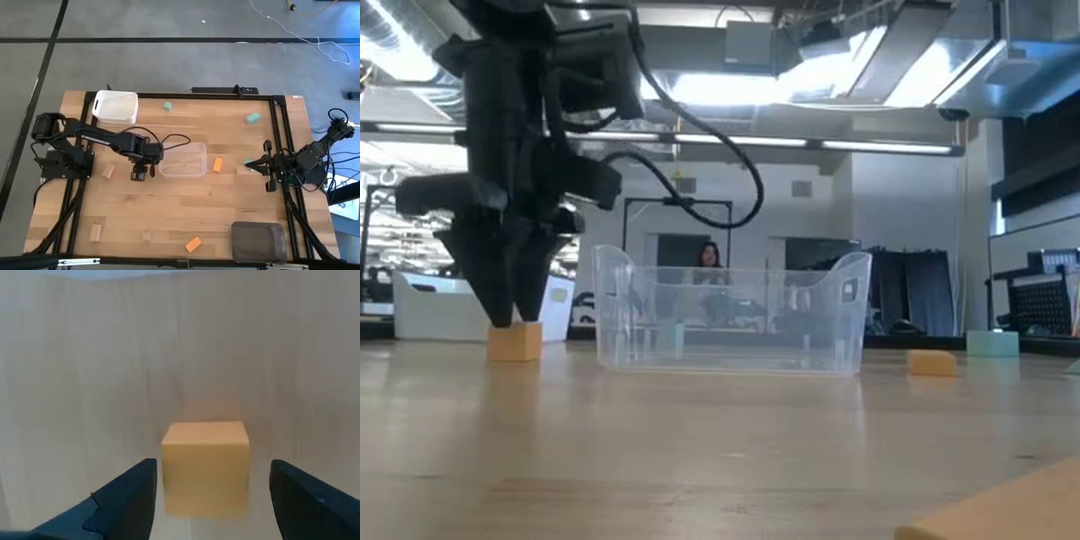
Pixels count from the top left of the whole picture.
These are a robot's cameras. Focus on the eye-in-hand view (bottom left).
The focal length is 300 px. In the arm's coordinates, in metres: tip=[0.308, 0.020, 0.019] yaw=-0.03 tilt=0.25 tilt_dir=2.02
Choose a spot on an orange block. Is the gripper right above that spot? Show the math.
Orange block: at (204, 467)
Spot straight below the gripper: (214, 475)
Gap right in the picture ~ -0.004 m
Gap up in the picture ~ 0.004 m
Picture right, in the arm's axes = (cos(yaw), sin(yaw)) = (cos(-0.03), sin(-0.03)) = (1.000, -0.030)
Picture up, in the arm's axes = (-sin(yaw), cos(yaw)) = (0.030, 1.000)
Move = gap right * picture right + gap up * picture up = -0.004 * (1.000, -0.030) + 0.004 * (0.030, 1.000) = (-0.004, 0.004) m
Goal = tip + move = (0.308, 0.020) + (-0.004, 0.004) = (0.304, 0.024) m
Length of the move = sqrt((-0.004)**2 + 0.004**2) = 0.006 m
Lined up (within 0.02 m)? 0.006 < 0.02, so yes
